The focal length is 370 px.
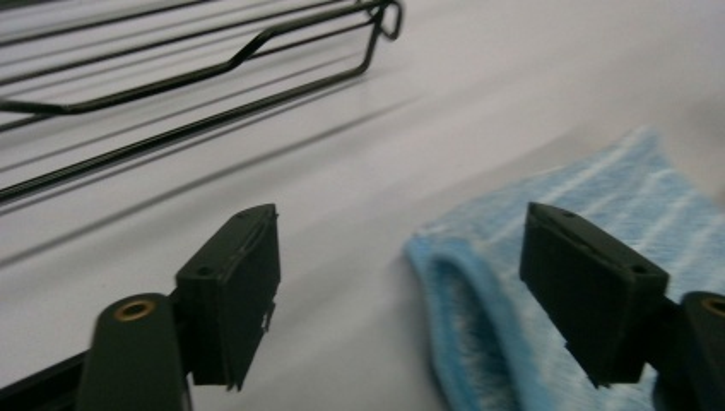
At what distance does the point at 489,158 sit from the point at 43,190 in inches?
7.47

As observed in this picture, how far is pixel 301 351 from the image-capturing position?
0.129m

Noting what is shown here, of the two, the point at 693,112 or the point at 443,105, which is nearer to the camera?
the point at 443,105

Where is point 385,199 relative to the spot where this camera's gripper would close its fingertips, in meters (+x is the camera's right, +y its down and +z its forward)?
(0.000, -0.009, 0.050)

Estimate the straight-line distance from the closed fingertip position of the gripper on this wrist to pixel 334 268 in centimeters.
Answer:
4.3

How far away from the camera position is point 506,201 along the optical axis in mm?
173

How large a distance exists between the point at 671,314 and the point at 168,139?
0.565 feet

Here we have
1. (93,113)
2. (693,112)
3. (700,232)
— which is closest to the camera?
(93,113)

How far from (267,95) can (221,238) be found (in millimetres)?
117

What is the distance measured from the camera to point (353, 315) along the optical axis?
138mm

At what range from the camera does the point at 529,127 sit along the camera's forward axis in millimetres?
197

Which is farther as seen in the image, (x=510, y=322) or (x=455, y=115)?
(x=455, y=115)

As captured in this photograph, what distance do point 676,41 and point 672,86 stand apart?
0.051 m

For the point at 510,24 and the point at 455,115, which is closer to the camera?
the point at 455,115

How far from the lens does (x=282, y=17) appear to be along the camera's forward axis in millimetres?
202

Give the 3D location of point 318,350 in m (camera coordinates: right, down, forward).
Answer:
(-0.015, 0.051, 0.130)

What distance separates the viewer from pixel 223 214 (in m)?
0.147

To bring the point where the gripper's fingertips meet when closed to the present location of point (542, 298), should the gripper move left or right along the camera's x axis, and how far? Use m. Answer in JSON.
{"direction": "right", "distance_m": 0.035}

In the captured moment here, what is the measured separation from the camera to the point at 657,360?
67 mm

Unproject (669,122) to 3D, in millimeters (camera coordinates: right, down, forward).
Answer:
(184, -49, 219)

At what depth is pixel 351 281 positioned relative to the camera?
143 mm

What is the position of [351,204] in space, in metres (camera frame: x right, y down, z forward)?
(-0.004, 0.000, 0.159)

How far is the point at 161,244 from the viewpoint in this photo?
0.451 ft

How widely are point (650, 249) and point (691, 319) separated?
0.140 metres

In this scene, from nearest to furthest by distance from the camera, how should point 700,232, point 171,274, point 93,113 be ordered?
point 171,274
point 93,113
point 700,232

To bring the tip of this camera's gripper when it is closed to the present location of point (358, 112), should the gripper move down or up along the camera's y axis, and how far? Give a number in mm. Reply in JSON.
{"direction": "up", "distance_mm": 52}

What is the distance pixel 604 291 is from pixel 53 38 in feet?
0.768
